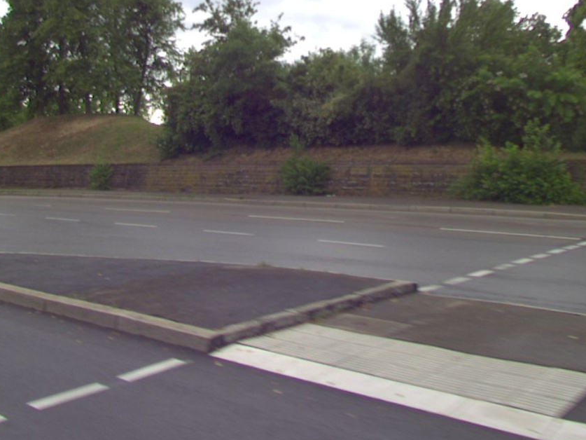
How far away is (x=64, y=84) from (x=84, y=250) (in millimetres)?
35758

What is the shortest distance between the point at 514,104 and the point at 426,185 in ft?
11.8

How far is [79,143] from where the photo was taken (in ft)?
128

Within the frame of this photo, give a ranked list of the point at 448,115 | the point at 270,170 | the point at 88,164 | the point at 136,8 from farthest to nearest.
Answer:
the point at 136,8 > the point at 88,164 > the point at 270,170 > the point at 448,115

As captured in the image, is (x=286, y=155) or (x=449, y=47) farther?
(x=286, y=155)

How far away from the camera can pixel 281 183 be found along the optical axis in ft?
85.8

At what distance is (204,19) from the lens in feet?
100

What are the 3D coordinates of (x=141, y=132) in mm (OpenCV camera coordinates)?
(-7985, -4478, 36134)

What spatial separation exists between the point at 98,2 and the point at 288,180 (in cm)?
2534

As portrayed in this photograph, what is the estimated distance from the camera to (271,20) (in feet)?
104

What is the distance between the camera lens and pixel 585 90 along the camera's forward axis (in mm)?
20768

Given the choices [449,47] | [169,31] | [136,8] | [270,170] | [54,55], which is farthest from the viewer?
[136,8]

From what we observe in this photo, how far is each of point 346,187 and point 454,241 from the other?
12437 millimetres

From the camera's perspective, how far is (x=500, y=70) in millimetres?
21196

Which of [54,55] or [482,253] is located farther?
[54,55]

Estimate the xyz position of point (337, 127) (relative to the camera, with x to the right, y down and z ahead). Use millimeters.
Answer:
(1677, -3397, 26305)

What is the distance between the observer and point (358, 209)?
18613 millimetres

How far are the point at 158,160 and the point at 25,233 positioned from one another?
17.2 m

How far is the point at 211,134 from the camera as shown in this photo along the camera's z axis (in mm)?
29142

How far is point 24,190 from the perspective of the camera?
30.4m

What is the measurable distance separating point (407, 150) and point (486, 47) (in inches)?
163

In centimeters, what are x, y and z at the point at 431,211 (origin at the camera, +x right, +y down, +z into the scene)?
(347, -23, 1786)

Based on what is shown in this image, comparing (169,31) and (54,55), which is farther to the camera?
(169,31)
